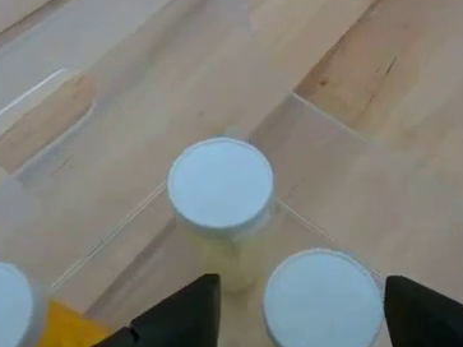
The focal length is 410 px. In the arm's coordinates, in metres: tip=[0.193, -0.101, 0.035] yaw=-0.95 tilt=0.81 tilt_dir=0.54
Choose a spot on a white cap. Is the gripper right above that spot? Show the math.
White cap: at (323, 311)
Spot straight below the gripper: (308, 297)
Gap right in the picture ≈ 0.000 m
Gap up in the picture ≈ -0.009 m
Picture right, in the arm's axes = (cos(yaw), sin(yaw)) = (cos(-0.95), sin(-0.95)) = (0.582, -0.813)
Picture up, in the arm's axes = (-sin(yaw), cos(yaw)) = (0.813, 0.582)
Move = gap right × picture right + gap up × picture up = 0.000 × (0.582, -0.813) + (-0.009) × (0.813, 0.582) = (-0.007, -0.005) m
New position = tip + move = (0.193, -0.101) + (-0.007, -0.005) = (0.186, -0.106) m
Distance to move = √((-0.007)² + (-0.005)²) = 0.009 m
Lined up (within 0.02 m)? 0.009 < 0.02, so yes
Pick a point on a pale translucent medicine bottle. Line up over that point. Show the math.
Pale translucent medicine bottle: at (221, 175)
Spot straight below the gripper: (308, 297)
Gap right in the picture ≈ -0.024 m
Gap up in the picture ≈ 0.025 m
Picture right, in the arm's axes = (cos(yaw), sin(yaw)) = (cos(-0.95), sin(-0.95)) = (0.582, -0.813)
Picture up, in the arm's axes = (-sin(yaw), cos(yaw)) = (0.813, 0.582)
Move = gap right × picture right + gap up × picture up = -0.024 × (0.582, -0.813) + 0.025 × (0.813, 0.582) = (0.006, 0.034) m
New position = tip + move = (0.193, -0.101) + (0.006, 0.034) = (0.199, -0.067) m
Distance to move = √(0.006² + 0.034²) = 0.035 m
Lined up before moving (within 0.02 m)? 0.035 ≥ 0.02, so no
